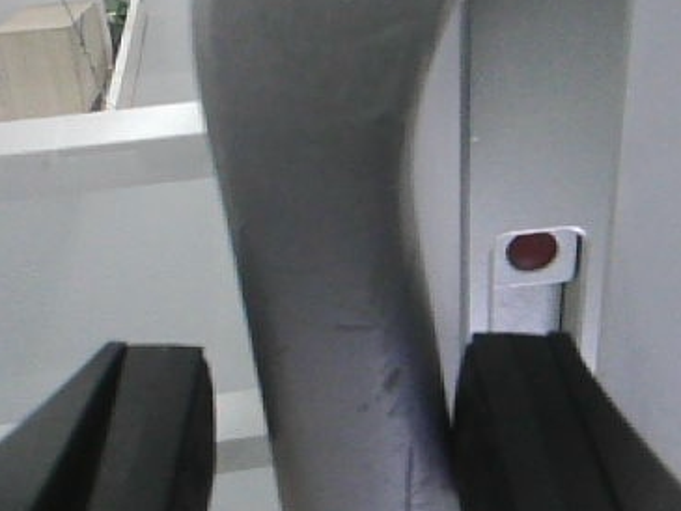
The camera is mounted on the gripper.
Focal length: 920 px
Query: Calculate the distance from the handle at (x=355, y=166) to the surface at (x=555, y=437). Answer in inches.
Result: 1.3
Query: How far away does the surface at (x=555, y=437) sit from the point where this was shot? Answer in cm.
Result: 9.1
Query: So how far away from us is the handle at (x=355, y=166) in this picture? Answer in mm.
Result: 85
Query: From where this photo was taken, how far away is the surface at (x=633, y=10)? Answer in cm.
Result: 22.2
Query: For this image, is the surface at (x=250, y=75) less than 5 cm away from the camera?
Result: no
